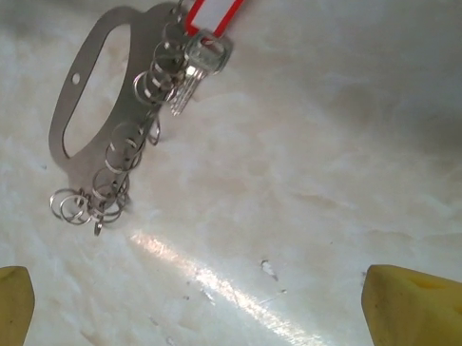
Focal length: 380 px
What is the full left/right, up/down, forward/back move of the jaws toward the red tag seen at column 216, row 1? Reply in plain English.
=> Approximately 0.4 inches to the right, 2.1 inches up and 5.9 inches forward.
